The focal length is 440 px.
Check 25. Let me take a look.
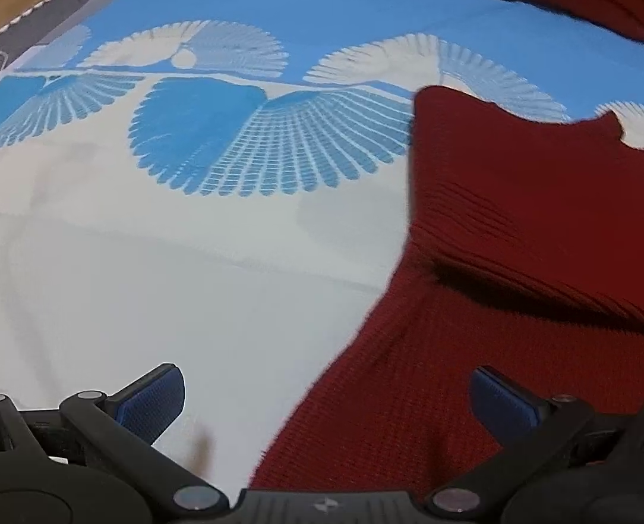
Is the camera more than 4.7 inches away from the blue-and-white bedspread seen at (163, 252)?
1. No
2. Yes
2. Yes
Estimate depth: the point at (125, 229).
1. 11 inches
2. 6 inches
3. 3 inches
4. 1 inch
1. 11 inches
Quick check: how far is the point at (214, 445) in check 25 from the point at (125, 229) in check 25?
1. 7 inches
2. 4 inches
1. 7 inches
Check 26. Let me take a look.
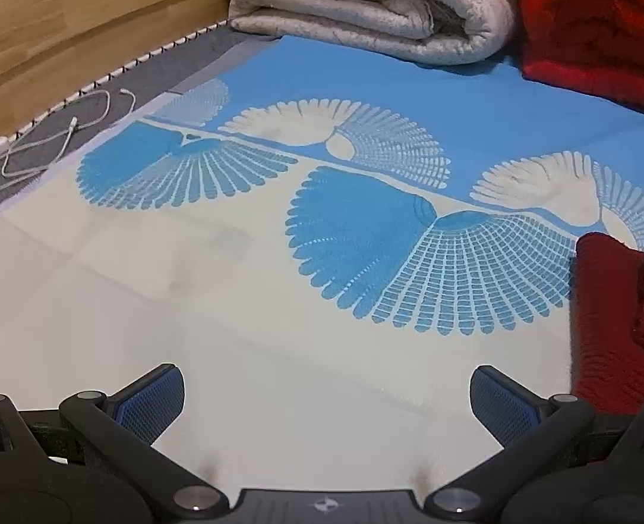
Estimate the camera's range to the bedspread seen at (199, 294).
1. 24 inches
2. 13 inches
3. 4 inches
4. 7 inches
2. 13 inches
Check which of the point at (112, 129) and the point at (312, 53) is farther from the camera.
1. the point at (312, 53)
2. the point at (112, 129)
1. the point at (312, 53)
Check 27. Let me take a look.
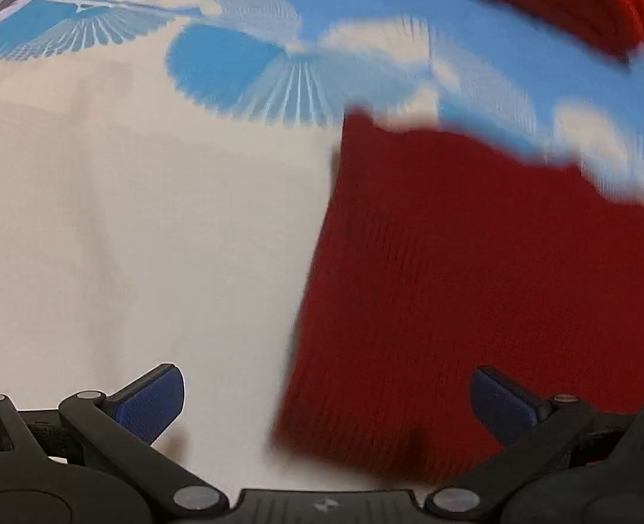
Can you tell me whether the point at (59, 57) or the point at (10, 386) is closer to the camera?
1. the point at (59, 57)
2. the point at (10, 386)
2. the point at (10, 386)
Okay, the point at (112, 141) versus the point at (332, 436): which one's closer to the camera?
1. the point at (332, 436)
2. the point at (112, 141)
1. the point at (332, 436)
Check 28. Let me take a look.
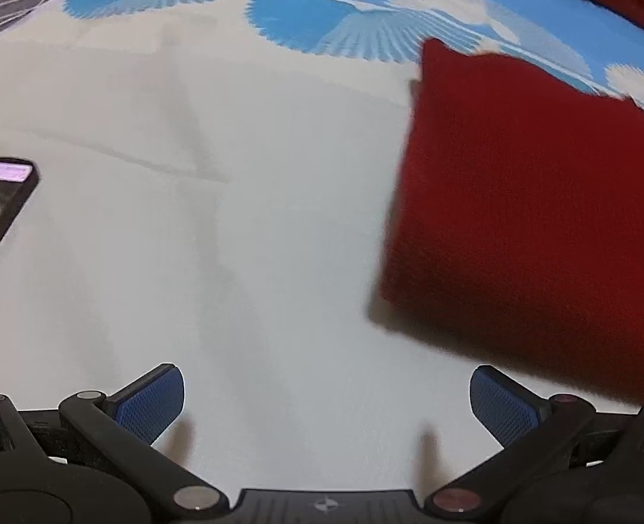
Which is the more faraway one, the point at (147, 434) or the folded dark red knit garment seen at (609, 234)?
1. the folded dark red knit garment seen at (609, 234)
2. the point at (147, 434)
1. the folded dark red knit garment seen at (609, 234)
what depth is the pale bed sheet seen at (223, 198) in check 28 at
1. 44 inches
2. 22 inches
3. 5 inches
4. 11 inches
4. 11 inches
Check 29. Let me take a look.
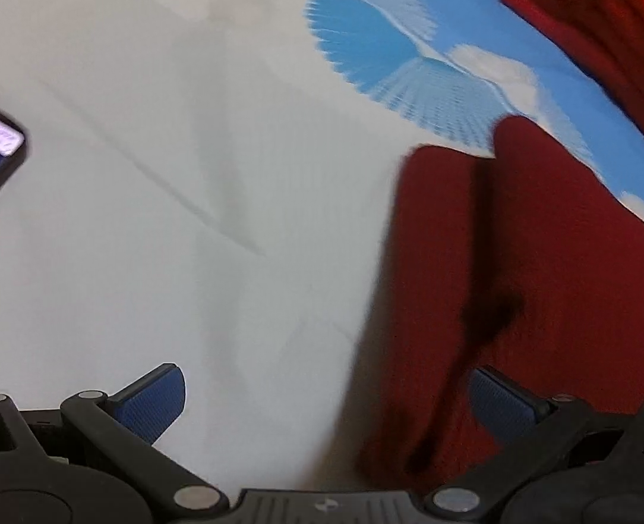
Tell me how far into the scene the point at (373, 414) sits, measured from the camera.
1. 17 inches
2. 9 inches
2. 9 inches
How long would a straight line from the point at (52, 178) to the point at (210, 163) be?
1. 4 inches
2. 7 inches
1. 4 inches
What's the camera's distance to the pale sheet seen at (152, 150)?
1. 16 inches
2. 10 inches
2. 10 inches
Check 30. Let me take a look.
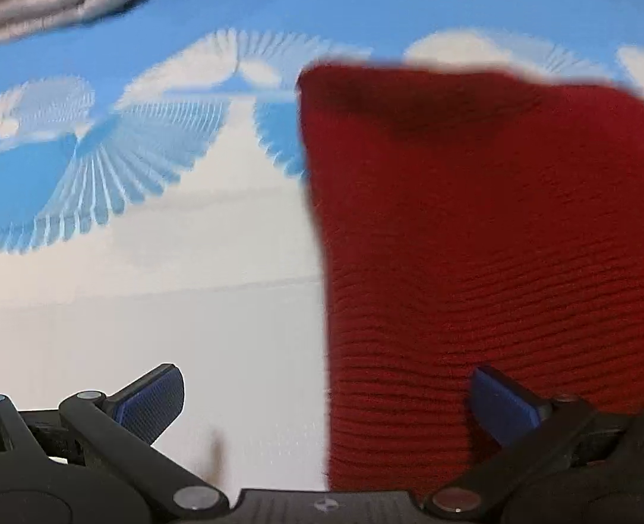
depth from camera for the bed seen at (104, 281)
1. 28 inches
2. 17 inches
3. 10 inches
3. 10 inches
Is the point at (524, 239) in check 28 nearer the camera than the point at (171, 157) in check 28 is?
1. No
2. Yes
2. Yes
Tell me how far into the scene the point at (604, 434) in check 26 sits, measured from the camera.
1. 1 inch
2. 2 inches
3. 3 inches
3. 3 inches
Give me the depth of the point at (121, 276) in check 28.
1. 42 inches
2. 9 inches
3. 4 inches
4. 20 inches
2. 9 inches
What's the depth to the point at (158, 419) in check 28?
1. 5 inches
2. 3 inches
1. 5 inches
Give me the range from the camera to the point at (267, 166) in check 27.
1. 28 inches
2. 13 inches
2. 13 inches
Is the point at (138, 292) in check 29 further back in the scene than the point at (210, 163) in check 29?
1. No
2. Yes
1. No
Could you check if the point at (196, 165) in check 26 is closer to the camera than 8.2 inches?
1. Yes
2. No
2. No
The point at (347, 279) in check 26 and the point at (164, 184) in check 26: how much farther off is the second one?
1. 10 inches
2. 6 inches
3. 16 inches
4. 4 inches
4. 4 inches
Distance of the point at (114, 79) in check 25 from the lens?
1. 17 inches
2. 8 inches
1. 17 inches
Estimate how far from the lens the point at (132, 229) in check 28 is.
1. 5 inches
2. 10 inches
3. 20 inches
2. 10 inches
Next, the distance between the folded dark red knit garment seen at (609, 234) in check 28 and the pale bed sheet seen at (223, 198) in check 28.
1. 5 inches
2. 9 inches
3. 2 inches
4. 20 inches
2. 9 inches
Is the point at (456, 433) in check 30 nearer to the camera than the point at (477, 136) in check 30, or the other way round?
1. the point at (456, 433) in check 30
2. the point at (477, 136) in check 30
1. the point at (456, 433) in check 30
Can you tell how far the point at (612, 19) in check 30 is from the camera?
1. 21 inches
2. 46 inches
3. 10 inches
1. 21 inches
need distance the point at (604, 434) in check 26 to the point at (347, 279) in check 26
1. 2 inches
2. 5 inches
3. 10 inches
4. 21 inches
3. 10 inches
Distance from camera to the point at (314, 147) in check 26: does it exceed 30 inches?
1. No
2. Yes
1. No
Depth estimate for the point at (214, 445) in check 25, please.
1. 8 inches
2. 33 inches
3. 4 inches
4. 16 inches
1. 8 inches
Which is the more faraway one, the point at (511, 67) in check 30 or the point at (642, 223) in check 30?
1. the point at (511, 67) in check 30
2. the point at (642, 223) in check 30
1. the point at (511, 67) in check 30
